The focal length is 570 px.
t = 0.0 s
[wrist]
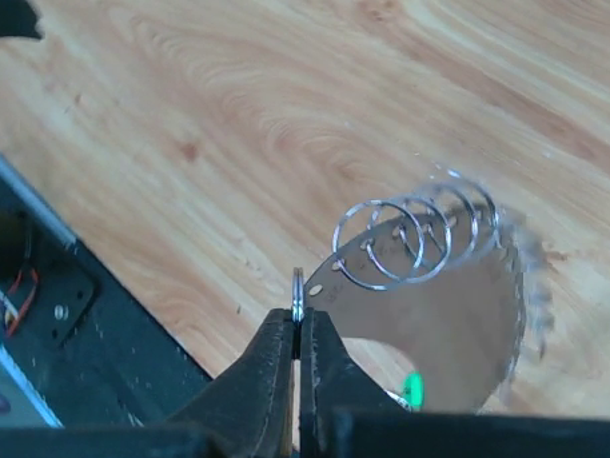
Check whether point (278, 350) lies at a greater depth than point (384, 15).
No
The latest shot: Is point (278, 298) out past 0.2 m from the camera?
Yes
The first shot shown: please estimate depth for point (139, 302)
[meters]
0.437
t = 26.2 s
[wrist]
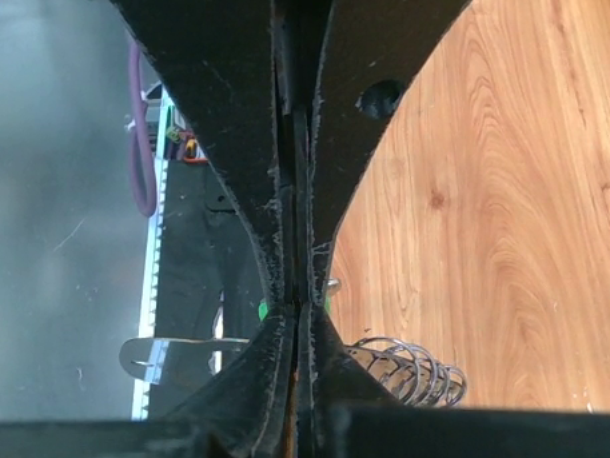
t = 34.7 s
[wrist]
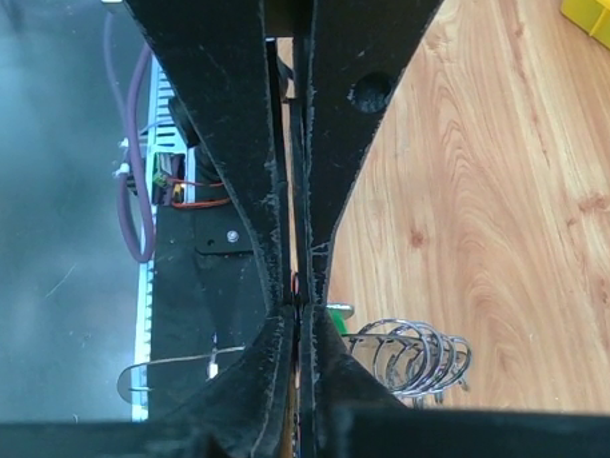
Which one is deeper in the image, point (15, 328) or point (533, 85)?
point (533, 85)
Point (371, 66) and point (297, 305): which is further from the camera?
point (297, 305)
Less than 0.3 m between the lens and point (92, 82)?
No
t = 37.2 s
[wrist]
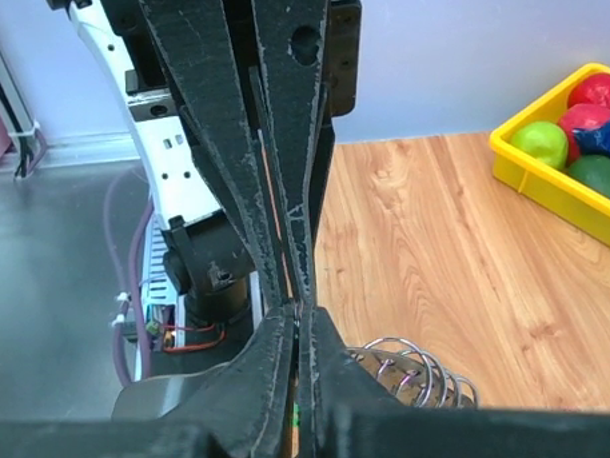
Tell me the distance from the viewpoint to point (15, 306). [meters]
0.608
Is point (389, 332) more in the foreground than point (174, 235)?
No
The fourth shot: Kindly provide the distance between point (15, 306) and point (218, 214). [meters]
0.283
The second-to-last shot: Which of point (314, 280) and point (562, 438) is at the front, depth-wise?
point (562, 438)
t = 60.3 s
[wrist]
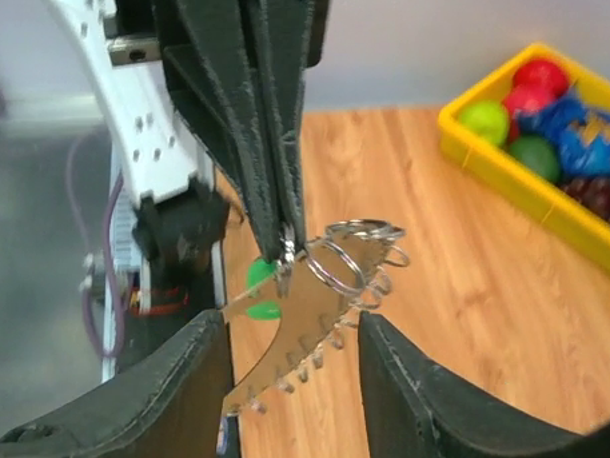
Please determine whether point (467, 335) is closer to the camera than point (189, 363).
No
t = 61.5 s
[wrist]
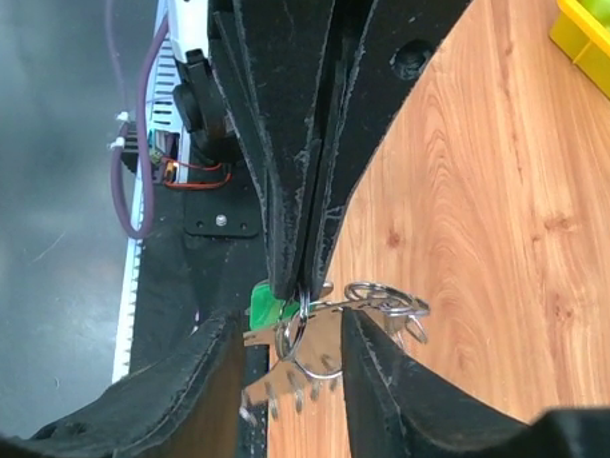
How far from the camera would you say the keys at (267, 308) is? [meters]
0.168
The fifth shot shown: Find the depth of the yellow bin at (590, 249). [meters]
0.689
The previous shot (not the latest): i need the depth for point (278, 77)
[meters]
0.161
